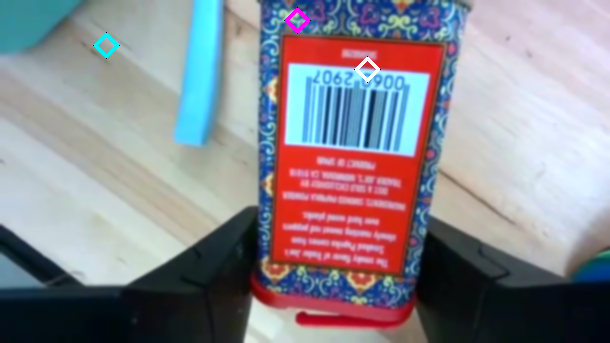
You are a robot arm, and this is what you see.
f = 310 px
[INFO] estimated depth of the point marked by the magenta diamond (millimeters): 69
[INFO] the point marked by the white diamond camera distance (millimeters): 70
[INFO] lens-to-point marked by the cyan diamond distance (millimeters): 149
